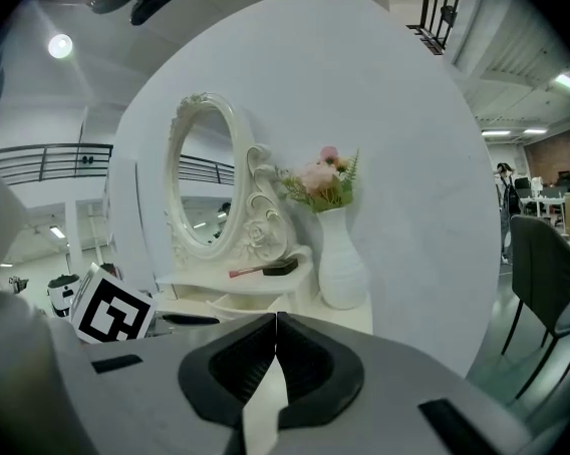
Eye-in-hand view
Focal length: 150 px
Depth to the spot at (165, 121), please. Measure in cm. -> 72.3 cm from the camera.
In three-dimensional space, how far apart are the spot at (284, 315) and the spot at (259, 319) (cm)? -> ~1.7 cm
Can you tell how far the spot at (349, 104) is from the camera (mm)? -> Depth: 323 mm.
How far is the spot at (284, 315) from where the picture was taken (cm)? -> 9.4 cm from the camera.
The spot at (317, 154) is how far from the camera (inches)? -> About 14.7 in from the camera.
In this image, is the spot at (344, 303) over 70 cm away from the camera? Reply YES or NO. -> NO
